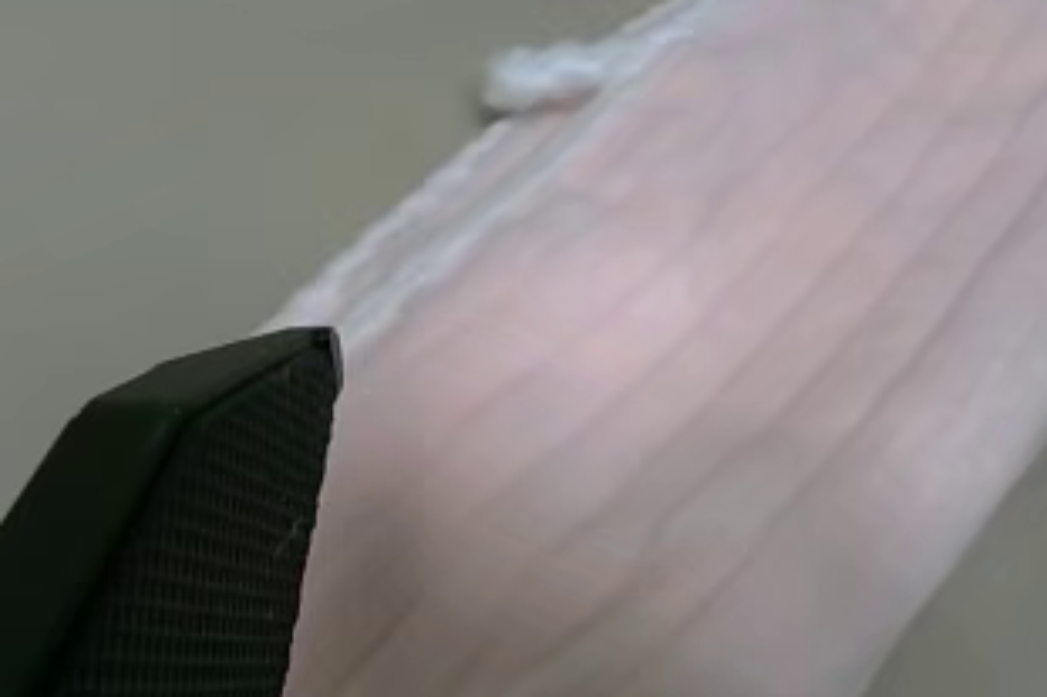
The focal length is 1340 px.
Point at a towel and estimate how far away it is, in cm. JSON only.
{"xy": [718, 345], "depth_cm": 22.6}
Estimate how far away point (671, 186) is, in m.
0.247
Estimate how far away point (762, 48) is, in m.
0.278
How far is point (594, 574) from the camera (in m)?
0.191
